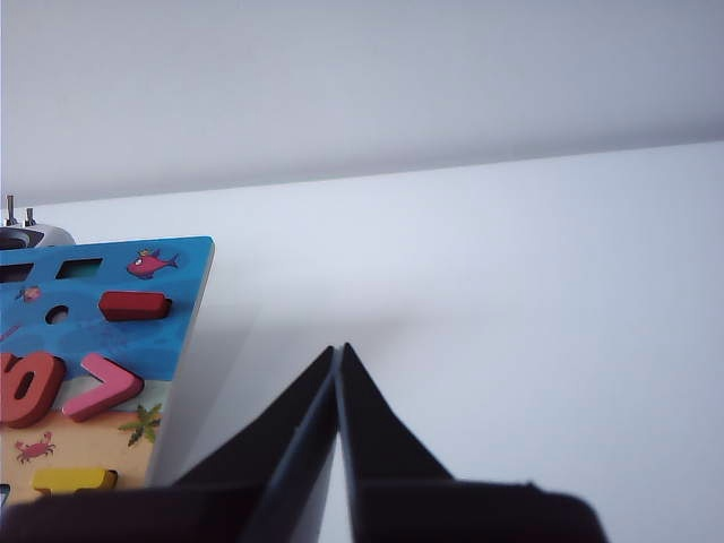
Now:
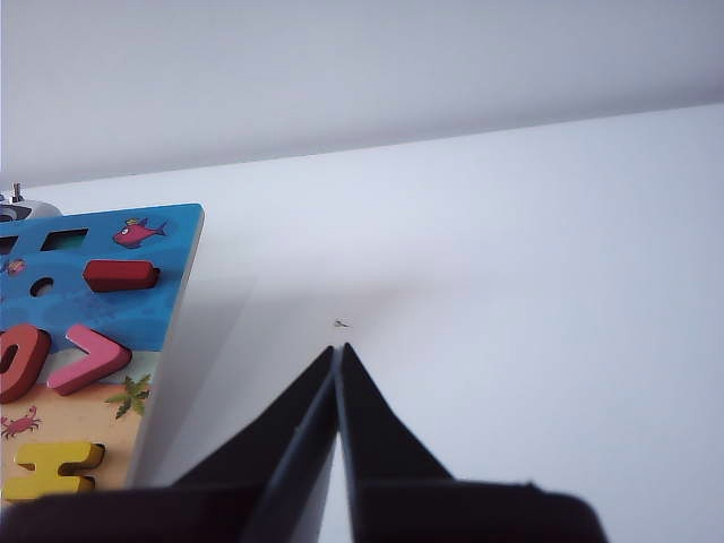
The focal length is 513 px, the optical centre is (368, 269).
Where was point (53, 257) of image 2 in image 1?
[68, 285]
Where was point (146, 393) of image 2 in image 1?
[157, 421]
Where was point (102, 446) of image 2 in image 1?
[115, 472]
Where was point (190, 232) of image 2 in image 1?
[201, 264]
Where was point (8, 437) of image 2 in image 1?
[23, 461]
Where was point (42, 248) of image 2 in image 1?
[57, 276]
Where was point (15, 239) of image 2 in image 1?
[31, 266]
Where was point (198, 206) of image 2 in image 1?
[209, 239]
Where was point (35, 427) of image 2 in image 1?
[50, 452]
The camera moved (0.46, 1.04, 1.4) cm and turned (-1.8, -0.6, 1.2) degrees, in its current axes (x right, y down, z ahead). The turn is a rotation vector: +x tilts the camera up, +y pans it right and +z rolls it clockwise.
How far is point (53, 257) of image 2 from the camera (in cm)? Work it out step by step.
Same point in image 1: (68, 285)
Lens distortion: small
With the camera's turn undone = (68, 285) rotated by (1.8, 0.6, -1.2) degrees = (76, 275)
Shift in x = 76 - 53 = 23 px
Pixels from centre = 76 - 368 = -292 px
Depth = (focal length × move right - pixels from centre × move ahead) / shift = (513 × 0.46 - (-292) × 1.4) / 23 = (235.98 - (-408.8)) / 23 = 644.78 / 23 = 28.0 cm
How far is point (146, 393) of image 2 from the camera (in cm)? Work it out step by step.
Same point in image 1: (157, 421)
Lens distortion: small
With the camera's turn undone = (157, 421) rotated by (1.8, 0.6, -1.2) degrees = (168, 407)
Shift in x = 168 - 146 = 22 px
Pixels from centre = 168 - 368 = -200 px
Depth = (focal length × move right - pixels from centre × move ahead) / shift = (513 × 0.46 - (-200) × 1.4) / 22 = (235.98 - (-280)) / 22 = 515.98 / 22 = 23.5 cm
